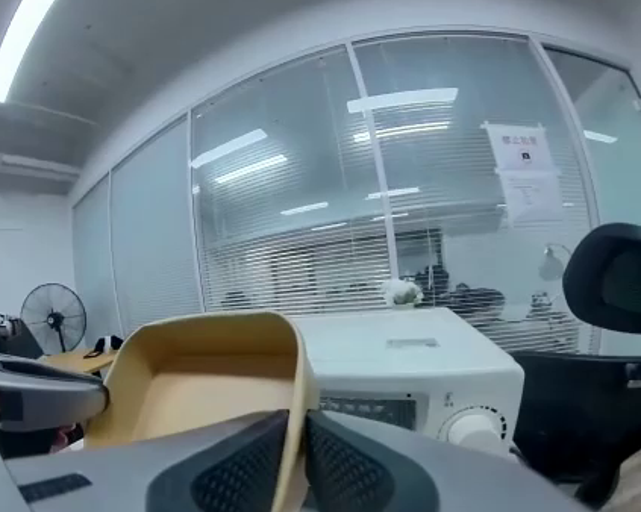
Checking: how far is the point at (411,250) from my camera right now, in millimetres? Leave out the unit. 968
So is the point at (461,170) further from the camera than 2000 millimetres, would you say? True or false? false
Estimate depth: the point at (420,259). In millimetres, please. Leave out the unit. 954
